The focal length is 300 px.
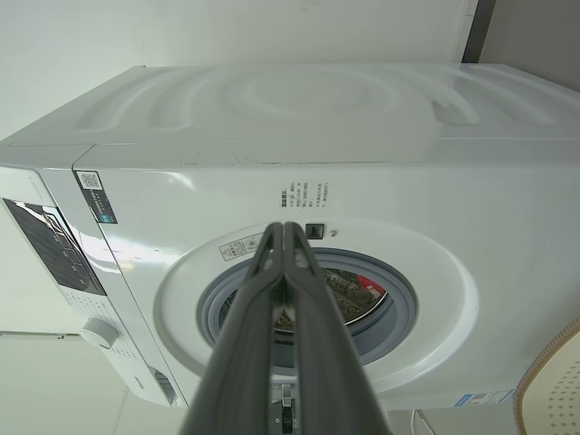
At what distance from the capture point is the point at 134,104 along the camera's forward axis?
435 millimetres

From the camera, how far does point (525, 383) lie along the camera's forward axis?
458 mm

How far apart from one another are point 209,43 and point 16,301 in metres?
1.494

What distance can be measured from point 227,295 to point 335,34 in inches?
27.35

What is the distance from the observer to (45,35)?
72.8cm

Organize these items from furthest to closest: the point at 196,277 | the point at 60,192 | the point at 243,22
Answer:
the point at 243,22, the point at 196,277, the point at 60,192

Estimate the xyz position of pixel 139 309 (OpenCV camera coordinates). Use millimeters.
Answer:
(-218, 134, 425)

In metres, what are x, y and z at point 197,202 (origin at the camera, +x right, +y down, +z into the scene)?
(-0.096, -0.016, 0.307)

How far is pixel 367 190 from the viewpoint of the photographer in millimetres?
304

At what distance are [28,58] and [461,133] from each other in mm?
1056

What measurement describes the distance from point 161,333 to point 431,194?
1.441 ft

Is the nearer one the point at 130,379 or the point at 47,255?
the point at 47,255

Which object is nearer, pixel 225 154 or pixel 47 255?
pixel 225 154

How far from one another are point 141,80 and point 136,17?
285 millimetres

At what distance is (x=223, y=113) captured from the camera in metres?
0.405

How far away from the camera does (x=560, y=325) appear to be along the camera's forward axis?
1.570 feet

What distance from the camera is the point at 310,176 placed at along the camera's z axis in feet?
0.961

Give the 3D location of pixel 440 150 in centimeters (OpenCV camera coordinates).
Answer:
(15.8, -7.1, 31.6)

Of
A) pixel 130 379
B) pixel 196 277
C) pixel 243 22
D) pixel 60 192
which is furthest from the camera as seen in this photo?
pixel 243 22

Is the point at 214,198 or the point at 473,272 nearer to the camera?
the point at 214,198

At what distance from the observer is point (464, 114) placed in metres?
0.411

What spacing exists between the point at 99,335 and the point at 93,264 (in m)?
0.162

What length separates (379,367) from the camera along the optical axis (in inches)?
22.61
